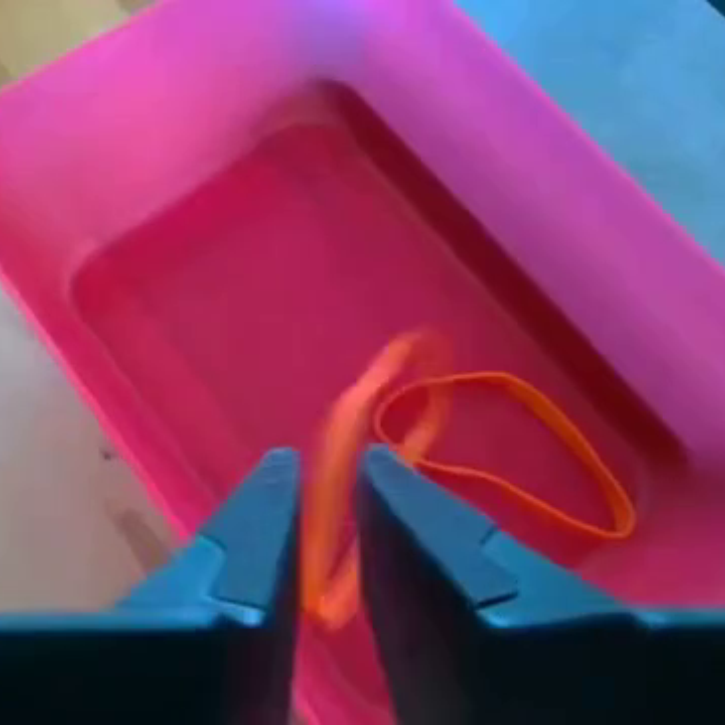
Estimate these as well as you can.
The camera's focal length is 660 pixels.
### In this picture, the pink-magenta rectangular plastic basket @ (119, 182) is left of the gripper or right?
Left.

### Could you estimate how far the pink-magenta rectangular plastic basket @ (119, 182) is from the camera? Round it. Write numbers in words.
Nineteen centimetres.

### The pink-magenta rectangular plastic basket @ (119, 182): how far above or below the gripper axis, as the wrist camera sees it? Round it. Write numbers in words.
Four centimetres up.

